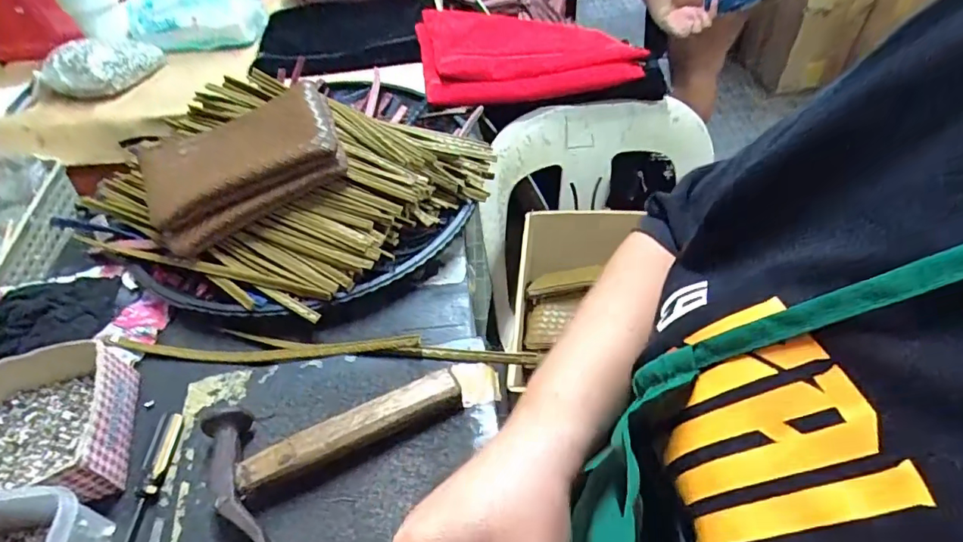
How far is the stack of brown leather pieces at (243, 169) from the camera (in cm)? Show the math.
Edge pixels: (148, 213), (336, 132)
Physical size ≈ 21.9 cm
Size in the image = √((336 − 148)² + (213 − 132)²) = 205 px
Focal length ≈ 510 px
Depth = focal length × physical size / size in the image = 510 × 21.9 / 205 = 54.5 cm
